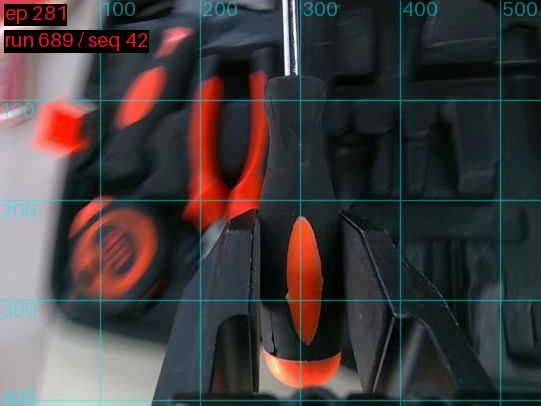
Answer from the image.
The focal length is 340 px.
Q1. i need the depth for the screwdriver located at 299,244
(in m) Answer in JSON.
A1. {"answer_m": 0.086}

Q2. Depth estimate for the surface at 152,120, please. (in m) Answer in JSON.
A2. {"answer_m": 0.189}

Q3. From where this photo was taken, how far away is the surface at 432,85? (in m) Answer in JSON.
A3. {"answer_m": 0.168}

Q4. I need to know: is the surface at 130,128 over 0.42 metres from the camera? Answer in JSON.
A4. {"answer": false}

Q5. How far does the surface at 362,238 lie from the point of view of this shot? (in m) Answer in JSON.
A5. {"answer_m": 0.078}

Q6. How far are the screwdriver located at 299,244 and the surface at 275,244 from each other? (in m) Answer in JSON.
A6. {"answer_m": 0.006}

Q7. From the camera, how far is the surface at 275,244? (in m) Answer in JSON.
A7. {"answer_m": 0.089}

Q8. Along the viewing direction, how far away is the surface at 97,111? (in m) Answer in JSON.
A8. {"answer_m": 0.198}

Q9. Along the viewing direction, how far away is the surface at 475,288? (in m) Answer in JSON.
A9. {"answer_m": 0.138}

